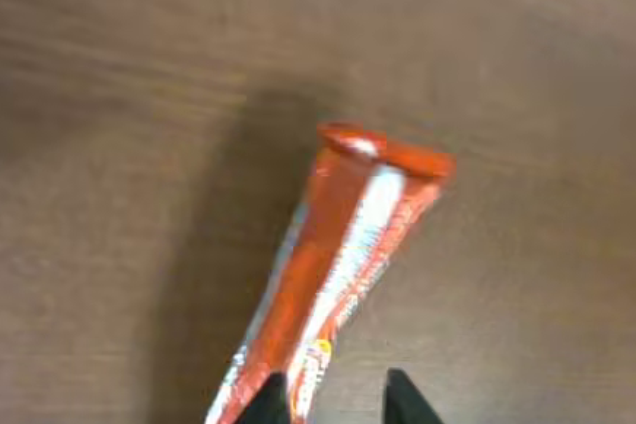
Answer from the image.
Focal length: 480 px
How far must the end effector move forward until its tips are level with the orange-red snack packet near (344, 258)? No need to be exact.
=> 4in
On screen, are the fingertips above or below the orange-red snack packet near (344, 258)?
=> below
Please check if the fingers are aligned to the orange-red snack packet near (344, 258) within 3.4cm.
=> yes
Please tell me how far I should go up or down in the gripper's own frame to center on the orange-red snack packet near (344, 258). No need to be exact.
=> down by 1in
